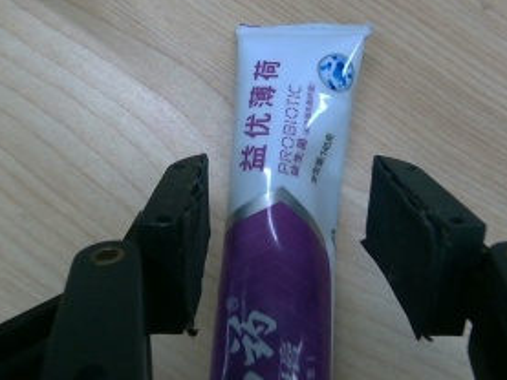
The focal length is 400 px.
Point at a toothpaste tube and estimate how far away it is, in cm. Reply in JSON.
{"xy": [297, 59], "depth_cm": 12.4}
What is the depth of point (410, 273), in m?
0.08
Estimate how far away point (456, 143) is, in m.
0.14
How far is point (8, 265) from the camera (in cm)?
12.6
